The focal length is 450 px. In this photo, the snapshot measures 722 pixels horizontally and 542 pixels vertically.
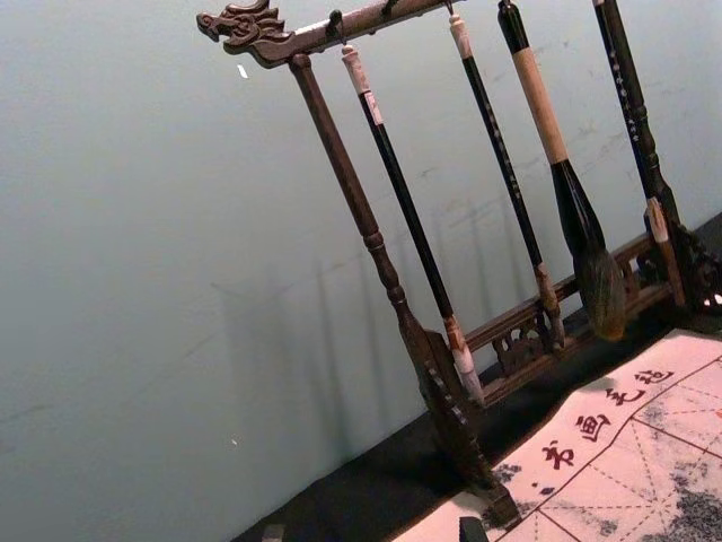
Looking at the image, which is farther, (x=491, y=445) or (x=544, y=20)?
(x=544, y=20)

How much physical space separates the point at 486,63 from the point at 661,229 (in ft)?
0.690

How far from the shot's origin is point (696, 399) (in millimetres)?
241

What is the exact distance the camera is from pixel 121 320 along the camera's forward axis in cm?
31.7

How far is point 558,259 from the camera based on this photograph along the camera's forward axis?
1.413ft

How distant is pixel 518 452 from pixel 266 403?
188 millimetres

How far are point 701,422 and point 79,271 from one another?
0.390 meters

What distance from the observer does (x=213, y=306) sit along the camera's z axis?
33.5 centimetres

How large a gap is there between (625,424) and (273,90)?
32.2 centimetres

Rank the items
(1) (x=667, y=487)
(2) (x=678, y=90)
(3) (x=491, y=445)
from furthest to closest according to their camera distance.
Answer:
(2) (x=678, y=90)
(3) (x=491, y=445)
(1) (x=667, y=487)

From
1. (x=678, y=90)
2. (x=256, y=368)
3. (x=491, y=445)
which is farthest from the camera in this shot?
(x=678, y=90)

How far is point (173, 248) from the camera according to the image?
32.7cm

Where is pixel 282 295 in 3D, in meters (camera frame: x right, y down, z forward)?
(-0.063, 0.024, 0.349)

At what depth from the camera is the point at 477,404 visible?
0.261 m

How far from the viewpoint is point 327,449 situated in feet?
1.194

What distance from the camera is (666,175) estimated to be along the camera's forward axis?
0.476m

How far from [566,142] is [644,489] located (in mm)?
324

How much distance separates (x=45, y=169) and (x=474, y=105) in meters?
0.335

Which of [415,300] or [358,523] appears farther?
[415,300]

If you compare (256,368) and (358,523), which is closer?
(358,523)

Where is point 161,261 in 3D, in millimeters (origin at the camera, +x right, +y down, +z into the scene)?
(-147, -2, 325)

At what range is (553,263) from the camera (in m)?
0.428

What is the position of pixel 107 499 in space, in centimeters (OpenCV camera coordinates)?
(-18.5, 17.0, 31.8)
